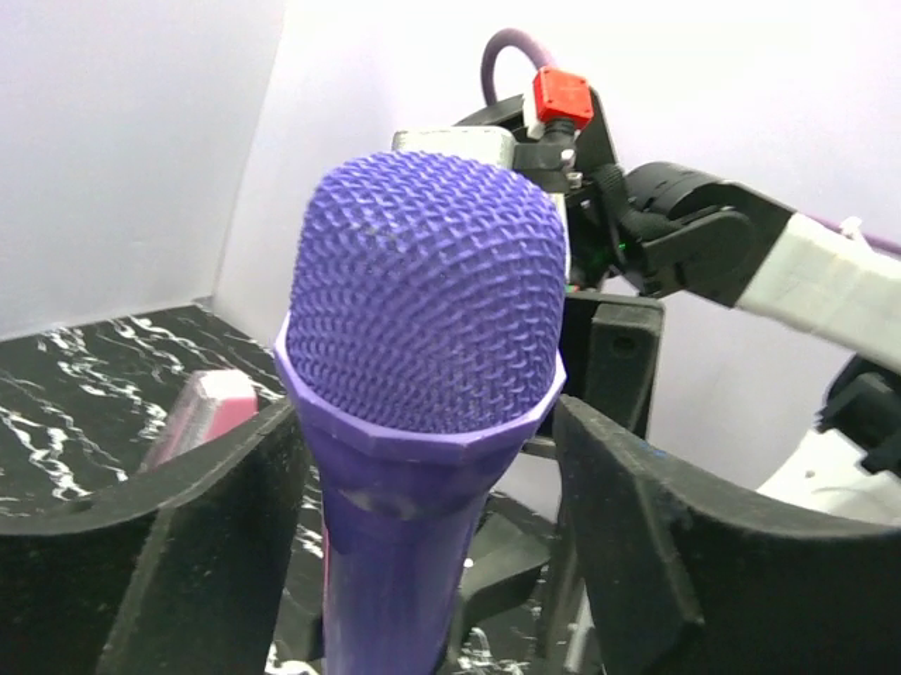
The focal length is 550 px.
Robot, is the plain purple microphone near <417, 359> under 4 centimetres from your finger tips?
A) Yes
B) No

B) No

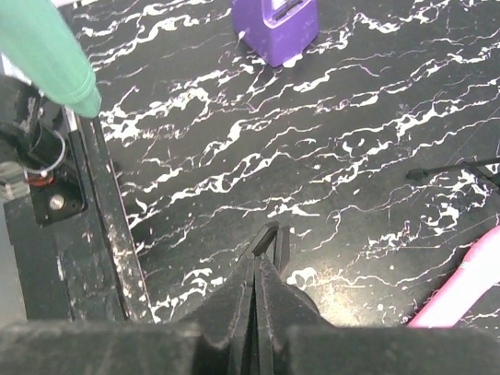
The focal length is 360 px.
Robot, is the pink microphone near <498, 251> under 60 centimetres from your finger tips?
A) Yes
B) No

A) Yes

